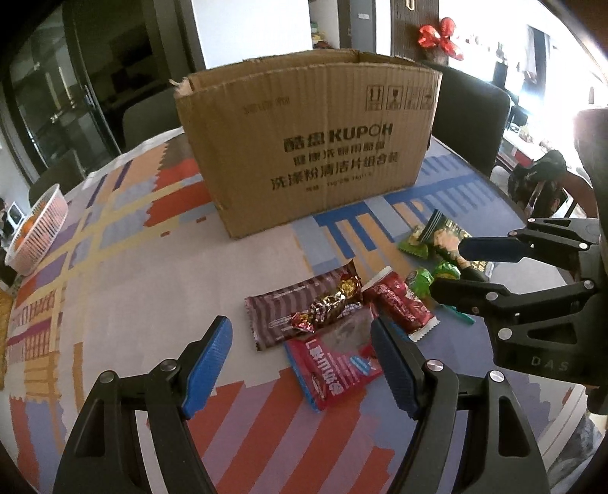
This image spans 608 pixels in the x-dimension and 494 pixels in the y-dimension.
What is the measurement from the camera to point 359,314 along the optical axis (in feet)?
0.53

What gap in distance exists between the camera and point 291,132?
15.5 centimetres

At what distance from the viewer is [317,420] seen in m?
0.13

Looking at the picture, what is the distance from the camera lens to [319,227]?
23.1 cm

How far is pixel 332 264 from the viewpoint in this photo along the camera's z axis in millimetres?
205

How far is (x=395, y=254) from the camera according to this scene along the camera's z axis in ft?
0.67

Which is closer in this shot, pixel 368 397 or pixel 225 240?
pixel 368 397

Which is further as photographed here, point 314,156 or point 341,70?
point 314,156

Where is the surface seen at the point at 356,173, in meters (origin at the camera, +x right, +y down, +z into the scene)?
(0.053, -0.082, 0.212)

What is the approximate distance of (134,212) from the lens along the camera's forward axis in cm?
28.7

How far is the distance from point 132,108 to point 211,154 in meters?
0.70

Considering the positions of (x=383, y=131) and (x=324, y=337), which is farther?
(x=383, y=131)

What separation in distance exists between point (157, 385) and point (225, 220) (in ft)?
0.53

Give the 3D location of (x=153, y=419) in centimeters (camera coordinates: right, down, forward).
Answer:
(-4.3, 4.7, 4.6)

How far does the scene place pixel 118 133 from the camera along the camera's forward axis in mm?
1086

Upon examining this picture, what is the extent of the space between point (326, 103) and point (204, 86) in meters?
0.17

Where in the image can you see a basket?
[38,232]

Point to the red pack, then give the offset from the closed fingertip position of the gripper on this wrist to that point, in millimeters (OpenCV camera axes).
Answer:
[331, 369], offset (20, 37, 9)

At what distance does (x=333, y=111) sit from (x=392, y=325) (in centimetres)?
15.1
